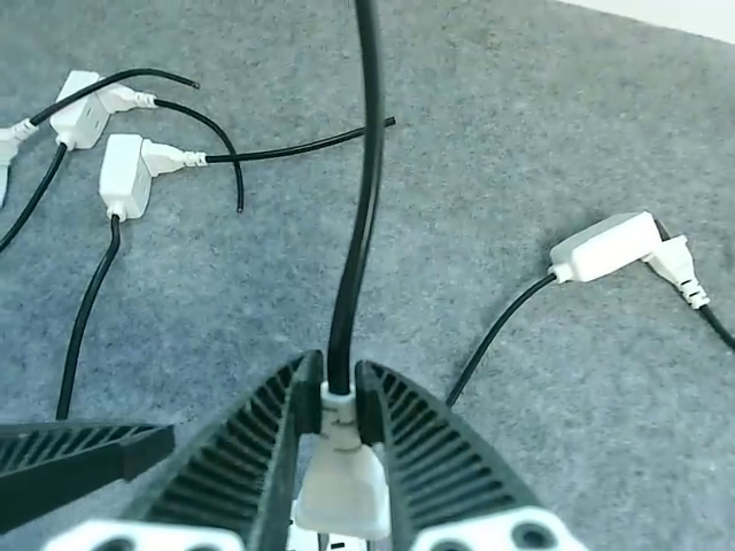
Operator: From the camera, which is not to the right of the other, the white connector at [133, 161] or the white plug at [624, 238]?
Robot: the white connector
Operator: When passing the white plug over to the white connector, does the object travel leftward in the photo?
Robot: yes
